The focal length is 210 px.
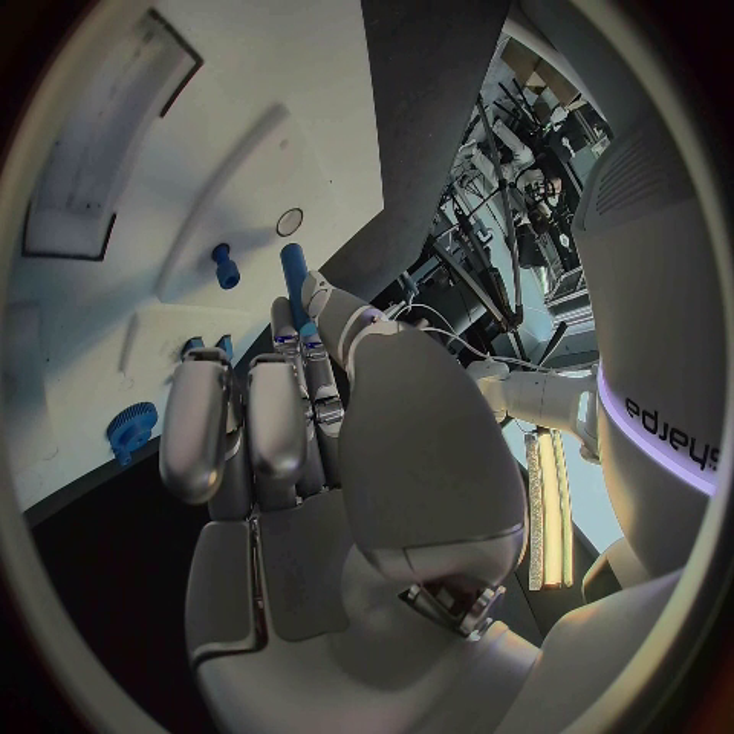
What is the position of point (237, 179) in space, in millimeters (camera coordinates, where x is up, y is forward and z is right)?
(74, 74, -61)

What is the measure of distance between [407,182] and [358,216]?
7.2 cm

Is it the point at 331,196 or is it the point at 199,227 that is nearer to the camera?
the point at 199,227

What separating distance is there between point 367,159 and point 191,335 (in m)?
0.181

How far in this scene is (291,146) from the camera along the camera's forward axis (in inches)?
3.22

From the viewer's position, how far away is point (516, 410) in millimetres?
367

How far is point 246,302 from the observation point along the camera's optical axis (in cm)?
16.7

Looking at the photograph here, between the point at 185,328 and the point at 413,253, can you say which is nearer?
the point at 185,328

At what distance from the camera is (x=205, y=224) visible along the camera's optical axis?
0.259 ft

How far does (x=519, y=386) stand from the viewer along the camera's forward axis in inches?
14.33

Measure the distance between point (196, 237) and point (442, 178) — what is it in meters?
0.301

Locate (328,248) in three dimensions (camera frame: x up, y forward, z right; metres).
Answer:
(0.100, 0.202, -0.035)

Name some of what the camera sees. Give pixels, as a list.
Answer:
- blue cylindrical peg (294, 276)

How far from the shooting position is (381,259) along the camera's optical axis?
1.225 ft

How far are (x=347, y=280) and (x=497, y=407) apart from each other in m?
0.387

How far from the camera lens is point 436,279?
1.529 meters

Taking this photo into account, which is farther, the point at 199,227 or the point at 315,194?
the point at 315,194

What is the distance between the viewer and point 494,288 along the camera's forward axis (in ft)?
1.900
